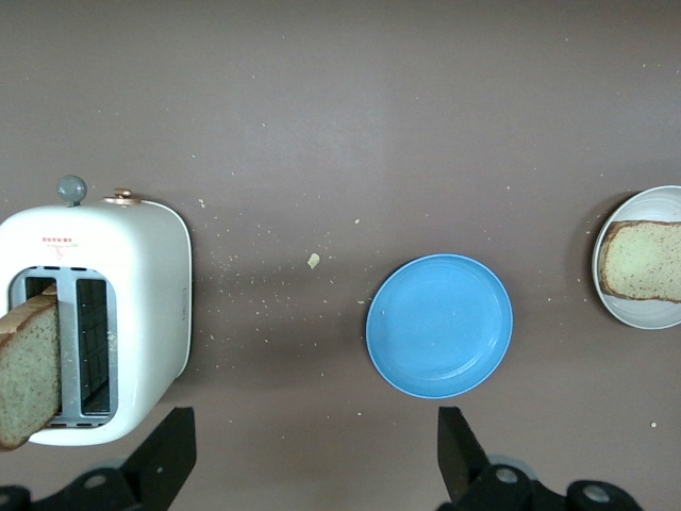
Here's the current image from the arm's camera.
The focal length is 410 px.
The photo places the surface at (618, 282) at a depth of 0.557m.
The depth at the surface at (374, 293) is 0.550m.
The 3D distance between the surface at (618, 282) and the surface at (577, 136) comes to 0.205m.
The straight-line distance between the surface at (389, 73) and the surface at (374, 293) is 0.278m.
